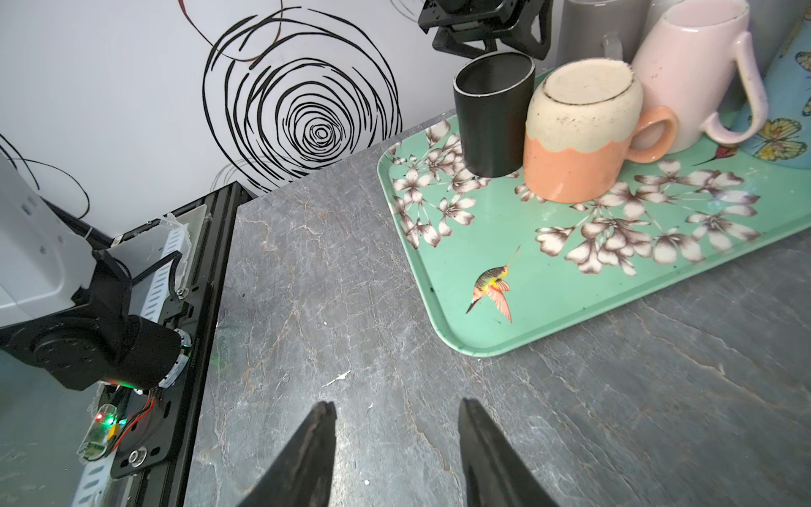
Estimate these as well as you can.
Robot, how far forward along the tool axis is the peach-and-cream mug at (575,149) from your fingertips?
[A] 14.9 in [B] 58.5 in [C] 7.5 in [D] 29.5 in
[C]

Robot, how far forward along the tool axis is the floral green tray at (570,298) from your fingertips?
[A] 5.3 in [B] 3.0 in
[A]

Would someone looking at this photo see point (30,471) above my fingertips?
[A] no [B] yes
[A]

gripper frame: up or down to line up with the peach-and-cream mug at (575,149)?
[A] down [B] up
[B]

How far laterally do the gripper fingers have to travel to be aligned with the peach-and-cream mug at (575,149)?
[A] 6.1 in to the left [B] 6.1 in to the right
[B]

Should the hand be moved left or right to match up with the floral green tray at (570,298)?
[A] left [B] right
[B]

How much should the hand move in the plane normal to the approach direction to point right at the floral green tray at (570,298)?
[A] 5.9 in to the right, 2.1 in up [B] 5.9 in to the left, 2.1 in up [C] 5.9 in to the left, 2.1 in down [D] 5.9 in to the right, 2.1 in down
[D]

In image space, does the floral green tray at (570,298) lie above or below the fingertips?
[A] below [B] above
[B]

